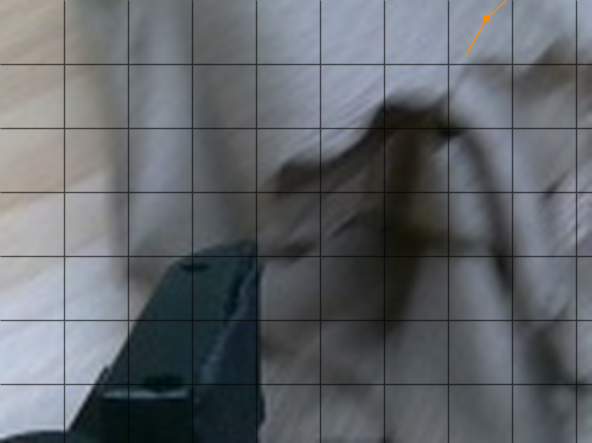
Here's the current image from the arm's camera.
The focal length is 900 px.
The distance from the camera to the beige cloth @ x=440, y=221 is 0.100m.
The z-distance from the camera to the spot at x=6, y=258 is 0.141m.
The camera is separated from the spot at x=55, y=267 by 0.141m.
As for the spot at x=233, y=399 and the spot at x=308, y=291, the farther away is the spot at x=308, y=291.
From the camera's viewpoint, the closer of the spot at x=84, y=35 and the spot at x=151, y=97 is the spot at x=151, y=97.
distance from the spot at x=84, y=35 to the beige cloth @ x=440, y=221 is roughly 0.093m
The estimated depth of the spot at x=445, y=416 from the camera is 0.099m.
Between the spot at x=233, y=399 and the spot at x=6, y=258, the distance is 0.072m.
